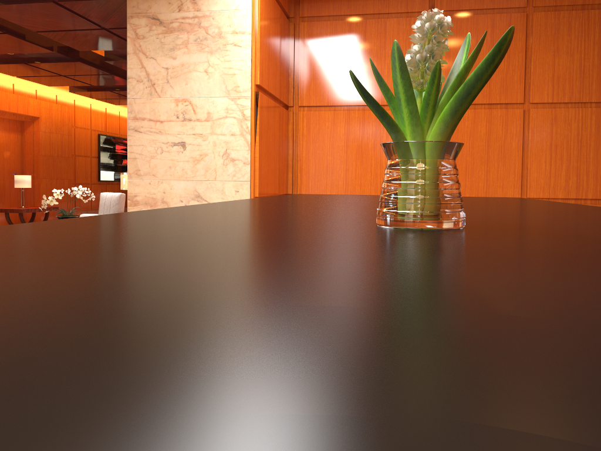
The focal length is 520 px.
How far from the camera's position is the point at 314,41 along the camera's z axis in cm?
469

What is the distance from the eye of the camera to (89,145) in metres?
15.4

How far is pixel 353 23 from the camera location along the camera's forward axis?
4617 mm

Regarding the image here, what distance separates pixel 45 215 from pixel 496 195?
428 inches

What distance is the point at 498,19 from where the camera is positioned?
14.5 ft

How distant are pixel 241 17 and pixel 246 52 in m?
0.24

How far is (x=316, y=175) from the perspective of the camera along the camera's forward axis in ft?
15.5

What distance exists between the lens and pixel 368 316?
204 mm

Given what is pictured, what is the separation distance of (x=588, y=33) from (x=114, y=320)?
4.98 metres

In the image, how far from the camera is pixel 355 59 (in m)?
4.63

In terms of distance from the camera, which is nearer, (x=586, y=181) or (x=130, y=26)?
(x=130, y=26)

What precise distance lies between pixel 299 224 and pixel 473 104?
13.8 feet

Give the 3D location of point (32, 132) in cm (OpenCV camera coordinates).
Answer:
(-673, -181, 1307)

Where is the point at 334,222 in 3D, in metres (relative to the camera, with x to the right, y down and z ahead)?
(0.04, 0.02, 0.67)

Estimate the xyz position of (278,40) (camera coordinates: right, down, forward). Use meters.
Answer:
(-0.18, -1.35, 4.27)

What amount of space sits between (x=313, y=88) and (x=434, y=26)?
4.19 m

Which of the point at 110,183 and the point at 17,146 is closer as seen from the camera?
the point at 17,146

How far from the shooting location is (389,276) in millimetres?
291

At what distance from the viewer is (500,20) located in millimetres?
4402

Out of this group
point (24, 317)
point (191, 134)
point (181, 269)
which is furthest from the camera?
point (191, 134)

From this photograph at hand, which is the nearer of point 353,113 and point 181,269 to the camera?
point 181,269

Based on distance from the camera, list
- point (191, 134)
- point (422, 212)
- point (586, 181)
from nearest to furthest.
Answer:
point (422, 212)
point (191, 134)
point (586, 181)

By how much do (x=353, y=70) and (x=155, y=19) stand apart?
1758 mm
